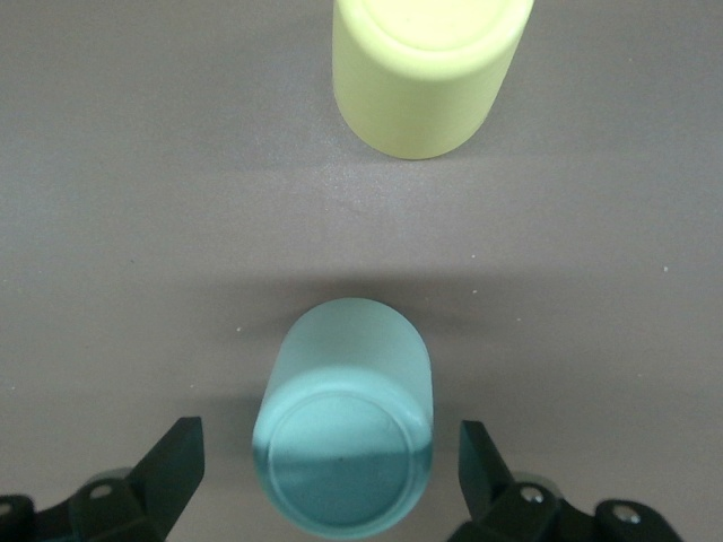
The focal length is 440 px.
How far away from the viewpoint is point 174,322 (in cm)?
21.3

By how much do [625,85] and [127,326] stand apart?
10.25 inches

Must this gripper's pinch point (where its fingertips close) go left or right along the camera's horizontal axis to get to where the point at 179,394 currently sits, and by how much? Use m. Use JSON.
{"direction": "left", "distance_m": 0.081}

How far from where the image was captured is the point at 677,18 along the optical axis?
19.2 centimetres

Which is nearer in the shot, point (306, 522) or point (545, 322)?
point (306, 522)

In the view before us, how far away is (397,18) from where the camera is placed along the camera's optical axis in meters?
0.119

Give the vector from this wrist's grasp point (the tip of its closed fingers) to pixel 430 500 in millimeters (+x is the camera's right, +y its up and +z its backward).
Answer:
(44, -54, -52)

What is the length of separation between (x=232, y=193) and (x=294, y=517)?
14.0 centimetres

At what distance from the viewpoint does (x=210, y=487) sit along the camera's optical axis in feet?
0.723

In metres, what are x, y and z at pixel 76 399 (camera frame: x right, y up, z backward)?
(-0.146, -0.064, -0.219)

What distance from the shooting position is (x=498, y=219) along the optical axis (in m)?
0.203

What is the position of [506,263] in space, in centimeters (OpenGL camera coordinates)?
(6.7, 0.4, -20.4)

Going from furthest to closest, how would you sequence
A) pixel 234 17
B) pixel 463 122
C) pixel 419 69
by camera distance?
pixel 234 17, pixel 463 122, pixel 419 69

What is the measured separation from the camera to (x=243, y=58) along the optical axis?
7.89 inches

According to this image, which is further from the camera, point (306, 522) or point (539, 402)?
point (539, 402)

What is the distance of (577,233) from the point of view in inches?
7.94

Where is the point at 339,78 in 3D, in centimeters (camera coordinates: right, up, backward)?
(-1.0, 7.7, -17.2)

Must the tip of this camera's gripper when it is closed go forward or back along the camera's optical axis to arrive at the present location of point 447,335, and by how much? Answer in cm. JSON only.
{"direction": "forward", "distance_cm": 4.5}

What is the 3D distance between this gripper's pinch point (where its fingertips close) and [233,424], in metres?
0.078

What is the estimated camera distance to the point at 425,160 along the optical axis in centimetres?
20.2

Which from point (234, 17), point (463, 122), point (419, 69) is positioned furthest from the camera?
point (234, 17)

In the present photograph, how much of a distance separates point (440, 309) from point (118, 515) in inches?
5.82

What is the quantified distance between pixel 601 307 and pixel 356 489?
144mm

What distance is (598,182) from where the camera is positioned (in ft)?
0.653

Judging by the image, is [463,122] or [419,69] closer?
[419,69]

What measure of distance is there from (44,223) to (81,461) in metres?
0.122

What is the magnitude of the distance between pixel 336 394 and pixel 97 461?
0.170m
